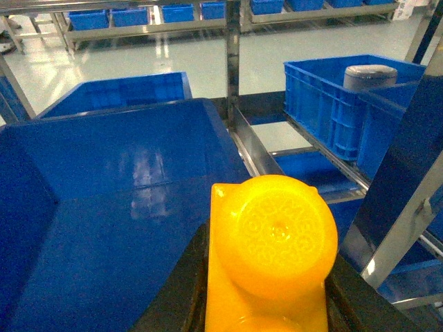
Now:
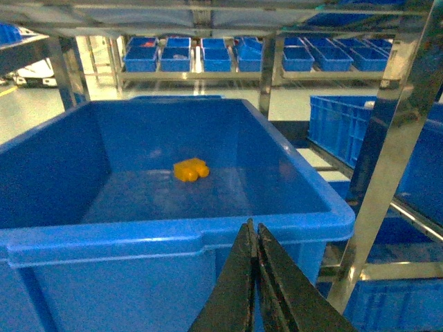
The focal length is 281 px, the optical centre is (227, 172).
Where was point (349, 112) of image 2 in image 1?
[330, 91]
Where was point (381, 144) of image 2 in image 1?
[390, 222]
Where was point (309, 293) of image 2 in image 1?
on the gripper
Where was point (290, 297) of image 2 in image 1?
on the gripper
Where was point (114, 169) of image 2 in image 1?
[61, 198]
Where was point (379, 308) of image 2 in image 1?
hidden
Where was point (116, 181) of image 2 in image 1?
[65, 215]
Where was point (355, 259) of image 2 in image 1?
hidden
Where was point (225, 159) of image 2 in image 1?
[192, 169]
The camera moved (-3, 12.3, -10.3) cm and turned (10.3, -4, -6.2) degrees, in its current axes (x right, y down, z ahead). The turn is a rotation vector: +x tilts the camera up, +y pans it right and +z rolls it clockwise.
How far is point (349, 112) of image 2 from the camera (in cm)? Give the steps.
Same point in image 1: (330, 91)
Lens distortion: small
Without the rotation = (330, 91) rotated by (-10.3, 4, 6.2) degrees = (355, 154)
Shift in y = 154 - 112 = 42 px
Pixels from centre = 154 - 172 = -18 px
Depth = (focal length · move down - pixels from centre · move ahead) / shift = (281 · 12.3 - (-18) · (-10.3)) / 42 = (3456.3 - 185.4) / 42 = 3270.9 / 42 = 77.9 cm
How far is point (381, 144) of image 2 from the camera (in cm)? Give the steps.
Same point in image 1: (390, 222)
Lens distortion: small
Without the rotation = (390, 222) rotated by (-10.3, 4, 6.2) degrees = (418, 301)
Shift in y = 301 - 144 = 157 px
Pixels from centre = 301 - 172 = 129 px
Depth = (focal length · move down - pixels from centre · move ahead) / shift = (281 · 12.3 - 129 · (-10.3)) / 157 = (3456.3 - (-1328.7)) / 157 = 4785 / 157 = 30.5 cm
